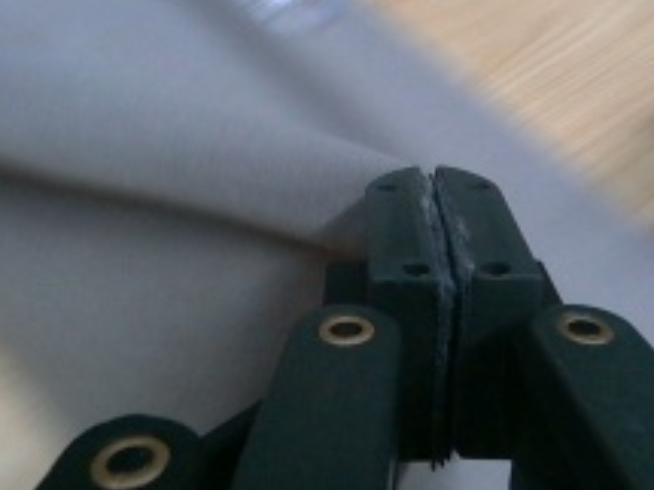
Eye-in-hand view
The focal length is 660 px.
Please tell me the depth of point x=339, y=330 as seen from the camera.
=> roughly 3.1 inches
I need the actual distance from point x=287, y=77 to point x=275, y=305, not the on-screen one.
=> roughly 4.6 inches
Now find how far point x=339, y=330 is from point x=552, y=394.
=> roughly 1.0 inches
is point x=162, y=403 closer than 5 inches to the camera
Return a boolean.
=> false
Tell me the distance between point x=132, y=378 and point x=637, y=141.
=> roughly 9.4 inches
